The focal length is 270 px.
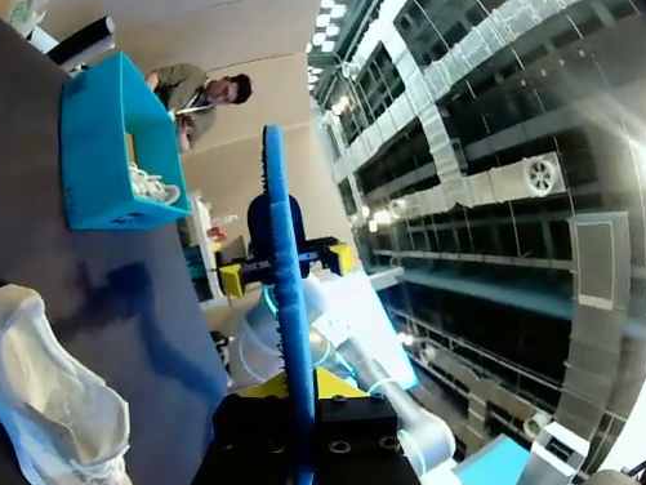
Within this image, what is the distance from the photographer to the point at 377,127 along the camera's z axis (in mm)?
5884

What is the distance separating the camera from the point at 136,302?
0.47 m

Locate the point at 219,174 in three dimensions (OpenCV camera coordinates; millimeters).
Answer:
(-988, -672, 2461)

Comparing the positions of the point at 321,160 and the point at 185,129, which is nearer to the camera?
the point at 185,129

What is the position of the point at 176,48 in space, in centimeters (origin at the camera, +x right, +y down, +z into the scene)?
(-108.2, -153.2, 147.3)

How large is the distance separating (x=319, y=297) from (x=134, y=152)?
655 millimetres

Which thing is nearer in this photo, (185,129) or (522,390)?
(185,129)

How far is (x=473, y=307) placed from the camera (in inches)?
201.60

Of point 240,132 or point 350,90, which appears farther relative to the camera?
point 350,90

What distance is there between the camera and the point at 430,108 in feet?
14.40

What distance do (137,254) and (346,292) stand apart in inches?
70.69

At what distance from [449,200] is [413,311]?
11.124 ft

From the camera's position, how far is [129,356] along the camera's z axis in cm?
37.6

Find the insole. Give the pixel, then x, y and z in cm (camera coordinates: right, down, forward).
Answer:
[286, 311], at (-1.0, 2.0, 7.8)

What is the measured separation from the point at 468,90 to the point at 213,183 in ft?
14.91

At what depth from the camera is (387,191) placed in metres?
6.75

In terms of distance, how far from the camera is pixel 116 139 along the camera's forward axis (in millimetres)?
303

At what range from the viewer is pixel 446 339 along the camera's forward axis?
5932 mm
